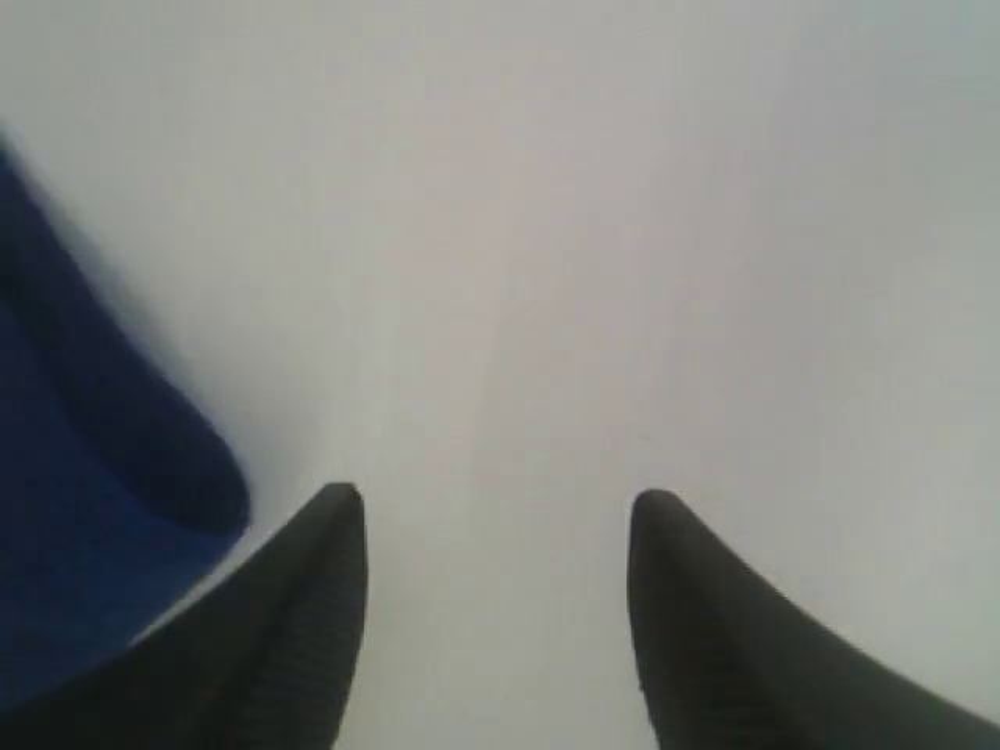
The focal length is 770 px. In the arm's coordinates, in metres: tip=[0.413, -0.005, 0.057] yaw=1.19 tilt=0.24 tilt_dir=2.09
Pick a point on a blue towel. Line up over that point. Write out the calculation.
Blue towel: pixel (122, 491)
Where the gripper would land: (456, 448)
Gap right in the picture ≈ -0.068 m
Gap up in the picture ≈ -0.007 m
Picture right, in the arm's axes = (cos(yaw), sin(yaw)) = (cos(1.19), sin(1.19)) = (0.372, 0.928)
Picture up, in the arm's axes = (-sin(yaw), cos(yaw)) = (-0.928, 0.372)
Move = gap right × picture right + gap up × picture up = -0.068 × (0.372, 0.928) + (-0.007) × (-0.928, 0.372) = (-0.019, -0.066) m
Goal = tip + move = (0.413, -0.005) + (-0.019, -0.066) = (0.394, -0.071) m
Distance to move = √((-0.019)² + (-0.066)²) = 0.069 m
Lined up to begin with (within 0.02 m)? 0.069 ≥ 0.02, so no
